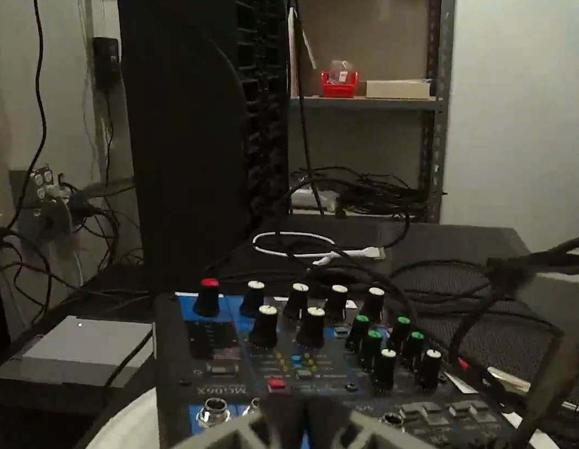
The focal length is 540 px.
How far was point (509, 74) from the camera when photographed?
1.758m

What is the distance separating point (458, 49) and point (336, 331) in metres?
1.706

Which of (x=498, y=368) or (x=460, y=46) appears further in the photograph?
(x=460, y=46)

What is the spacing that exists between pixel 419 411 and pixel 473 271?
1.180 feet

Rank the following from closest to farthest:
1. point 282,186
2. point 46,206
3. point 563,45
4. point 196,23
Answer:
point 196,23, point 282,186, point 46,206, point 563,45

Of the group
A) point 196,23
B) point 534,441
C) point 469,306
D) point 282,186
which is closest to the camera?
point 534,441

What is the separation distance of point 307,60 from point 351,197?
17.55 inches

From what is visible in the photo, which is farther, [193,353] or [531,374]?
[531,374]

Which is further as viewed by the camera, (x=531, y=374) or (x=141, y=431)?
(x=531, y=374)

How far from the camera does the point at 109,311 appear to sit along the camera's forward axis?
3.999 feet

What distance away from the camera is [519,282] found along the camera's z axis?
16.7 centimetres

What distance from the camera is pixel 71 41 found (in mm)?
1724

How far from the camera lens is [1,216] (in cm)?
137.8

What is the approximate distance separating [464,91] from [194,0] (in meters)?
1.414

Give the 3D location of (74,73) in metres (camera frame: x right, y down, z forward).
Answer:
(-0.705, -0.501, 1.747)

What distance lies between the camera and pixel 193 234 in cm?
66.2

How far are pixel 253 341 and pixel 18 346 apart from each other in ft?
3.323

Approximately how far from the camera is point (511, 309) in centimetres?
45.0

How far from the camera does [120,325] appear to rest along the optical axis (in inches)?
44.09

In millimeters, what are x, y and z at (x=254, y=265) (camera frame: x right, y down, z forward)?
(-36, 40, 541)

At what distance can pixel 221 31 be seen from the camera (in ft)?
1.948

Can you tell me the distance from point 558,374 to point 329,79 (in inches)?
59.57

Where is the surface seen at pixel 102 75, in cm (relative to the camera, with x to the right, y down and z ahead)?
(-66.9, -53.9, 191.0)
